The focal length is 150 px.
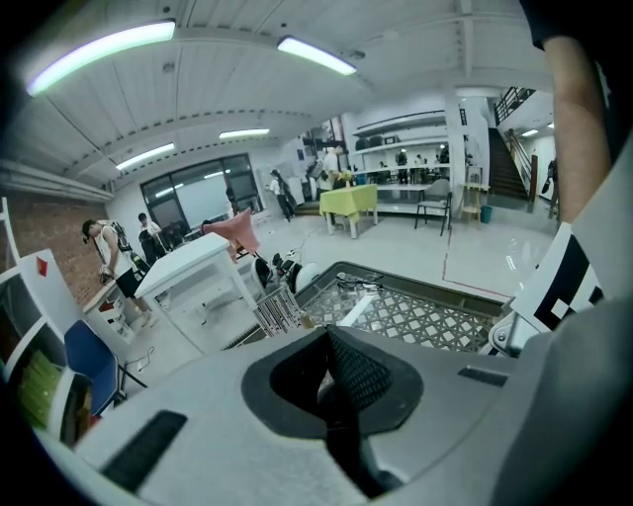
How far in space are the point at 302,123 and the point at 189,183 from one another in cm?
363.1

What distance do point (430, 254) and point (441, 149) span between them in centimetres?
205.4

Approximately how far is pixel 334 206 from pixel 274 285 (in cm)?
151.0

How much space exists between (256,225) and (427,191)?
4667 mm

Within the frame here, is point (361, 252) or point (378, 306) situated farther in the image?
point (361, 252)

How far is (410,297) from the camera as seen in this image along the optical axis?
14.86 inches

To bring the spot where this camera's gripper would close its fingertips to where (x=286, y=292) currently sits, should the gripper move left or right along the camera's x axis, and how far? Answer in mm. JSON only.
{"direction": "left", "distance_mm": 80}

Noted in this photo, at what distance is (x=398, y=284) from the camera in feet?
1.39

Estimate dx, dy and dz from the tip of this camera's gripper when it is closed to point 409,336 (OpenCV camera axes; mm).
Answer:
(193, 136, 174)

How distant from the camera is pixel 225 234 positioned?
5.158 feet

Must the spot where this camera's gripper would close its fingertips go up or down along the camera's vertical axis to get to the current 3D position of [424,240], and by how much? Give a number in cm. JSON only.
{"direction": "up", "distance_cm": 23.6}

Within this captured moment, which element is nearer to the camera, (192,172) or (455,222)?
(455,222)

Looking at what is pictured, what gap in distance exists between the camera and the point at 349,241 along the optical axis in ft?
7.52

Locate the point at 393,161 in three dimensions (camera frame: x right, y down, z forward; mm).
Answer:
(1521, -1963, 2702)

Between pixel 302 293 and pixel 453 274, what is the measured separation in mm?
1569

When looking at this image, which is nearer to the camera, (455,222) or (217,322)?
(217,322)

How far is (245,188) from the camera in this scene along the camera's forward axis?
442.3cm

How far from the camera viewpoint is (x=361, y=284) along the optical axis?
0.46 meters

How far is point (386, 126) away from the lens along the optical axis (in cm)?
207.4

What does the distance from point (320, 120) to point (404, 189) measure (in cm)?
305.4

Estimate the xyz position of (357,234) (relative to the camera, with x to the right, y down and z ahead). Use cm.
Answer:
(60.6, -31.8, 246.2)

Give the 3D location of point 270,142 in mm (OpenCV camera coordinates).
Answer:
(-1787, -3888, 4366)

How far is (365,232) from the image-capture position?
2.46m

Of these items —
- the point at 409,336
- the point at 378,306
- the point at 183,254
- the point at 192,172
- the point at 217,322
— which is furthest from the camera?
the point at 192,172

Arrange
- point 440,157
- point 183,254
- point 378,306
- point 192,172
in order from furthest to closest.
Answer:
point 192,172 → point 440,157 → point 183,254 → point 378,306

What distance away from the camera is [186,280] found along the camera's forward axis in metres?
0.89

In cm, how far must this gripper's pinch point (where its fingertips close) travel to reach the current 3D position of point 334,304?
32.6
